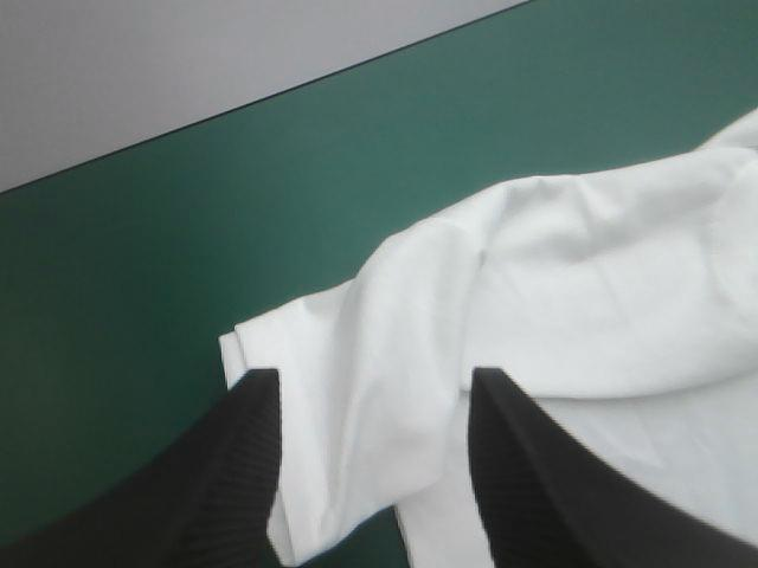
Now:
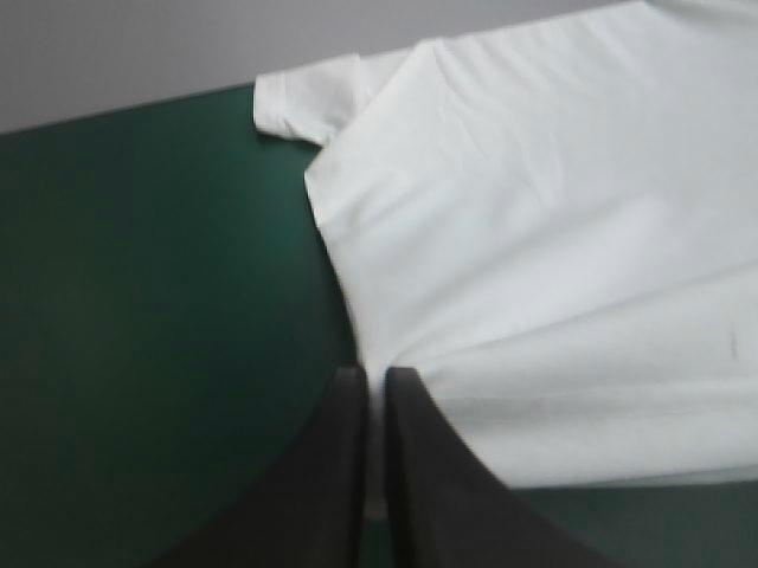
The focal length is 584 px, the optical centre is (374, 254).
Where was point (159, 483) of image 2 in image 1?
out of view
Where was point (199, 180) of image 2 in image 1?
[64, 304]
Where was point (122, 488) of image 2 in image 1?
out of view
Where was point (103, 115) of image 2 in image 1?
out of view
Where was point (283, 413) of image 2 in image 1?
out of view
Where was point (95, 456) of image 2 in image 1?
out of view
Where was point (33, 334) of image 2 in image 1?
out of view
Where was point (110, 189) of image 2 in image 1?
out of view
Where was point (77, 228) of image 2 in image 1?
out of view
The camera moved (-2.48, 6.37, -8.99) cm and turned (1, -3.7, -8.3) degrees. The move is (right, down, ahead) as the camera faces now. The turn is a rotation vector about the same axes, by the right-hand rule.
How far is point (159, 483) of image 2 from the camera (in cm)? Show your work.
Same point in image 1: out of view, so can't triangulate
Depth ≈ 33.7 cm
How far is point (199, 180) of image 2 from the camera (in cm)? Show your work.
Same point in image 1: (64, 304)
Lens distortion: small
Corrected for the turn = (64, 304) rotated by (-1, 3.7, 8.3) degrees = (106, 271)
Shift in x = 106 - 199 = -93 px
Pixels from centre = 106 - 374 = -268 px
Depth = (focal length · move right - pixels from centre · move ahead) / shift = (584 · (-2.48) - (-268) · (-8.99)) / (-93) = (-1448.32 - 2409.32) / (-93) = -3857.64 / (-93) = 41.5 cm
